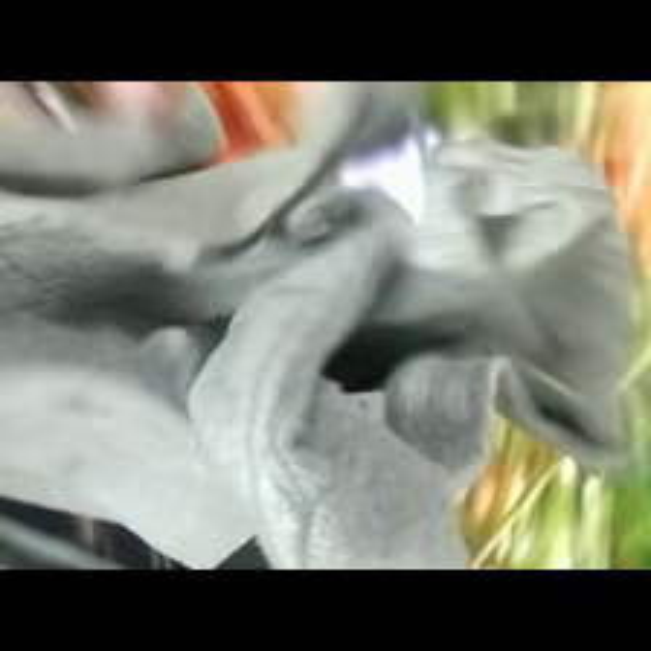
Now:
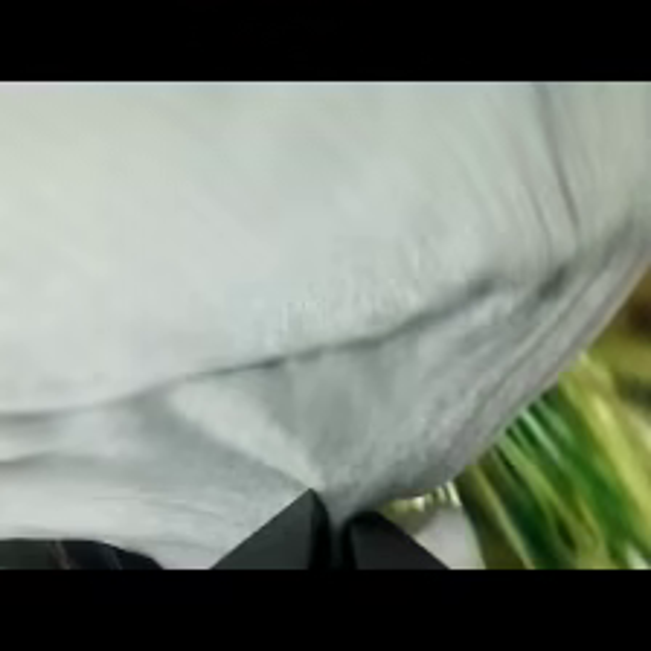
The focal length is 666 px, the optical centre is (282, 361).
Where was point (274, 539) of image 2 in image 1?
on the gripper
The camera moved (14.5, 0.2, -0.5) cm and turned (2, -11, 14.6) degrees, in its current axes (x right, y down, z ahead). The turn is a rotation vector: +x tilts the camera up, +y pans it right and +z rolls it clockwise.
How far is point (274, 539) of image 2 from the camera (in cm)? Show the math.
In image 1: it moves with the camera, so can't triangulate
Estimated depth: about 12.5 cm
